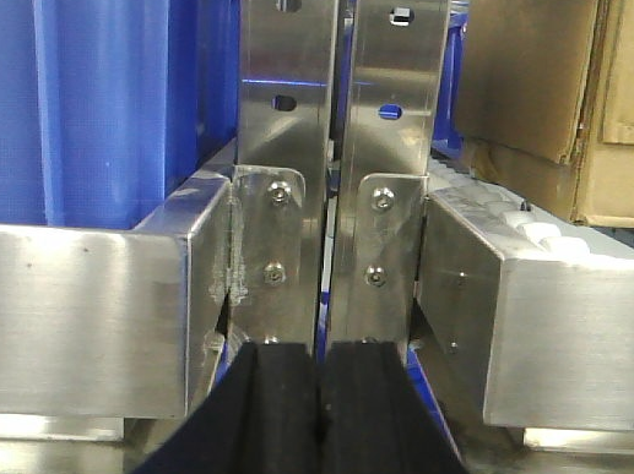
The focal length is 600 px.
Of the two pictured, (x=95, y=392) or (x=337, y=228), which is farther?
(x=337, y=228)

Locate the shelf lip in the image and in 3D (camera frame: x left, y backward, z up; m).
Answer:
(591, 334), at (-0.096, -0.217, -0.034)

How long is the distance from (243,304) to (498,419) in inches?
5.94

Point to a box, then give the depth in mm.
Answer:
[597,79], 316 mm

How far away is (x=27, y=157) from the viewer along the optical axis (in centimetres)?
22.4

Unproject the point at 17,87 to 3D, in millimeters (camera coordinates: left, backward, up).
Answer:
(107, -215, 54)

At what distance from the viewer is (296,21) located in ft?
0.91

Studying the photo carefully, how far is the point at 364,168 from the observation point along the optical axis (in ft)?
1.01

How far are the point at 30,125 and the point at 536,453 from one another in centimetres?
24.0

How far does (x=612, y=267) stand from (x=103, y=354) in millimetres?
177

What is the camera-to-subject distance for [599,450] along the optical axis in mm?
265

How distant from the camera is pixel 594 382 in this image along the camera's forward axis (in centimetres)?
21.8

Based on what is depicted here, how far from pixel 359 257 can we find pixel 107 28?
6.78 inches

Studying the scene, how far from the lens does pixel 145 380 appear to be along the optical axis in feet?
0.66

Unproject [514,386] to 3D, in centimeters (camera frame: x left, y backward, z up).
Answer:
(-6.9, -21.8, -5.2)

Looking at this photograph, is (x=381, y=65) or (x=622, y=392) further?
(x=381, y=65)

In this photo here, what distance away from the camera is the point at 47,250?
193 mm

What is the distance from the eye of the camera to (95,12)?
0.21m

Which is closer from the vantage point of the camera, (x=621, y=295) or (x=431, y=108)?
(x=621, y=295)
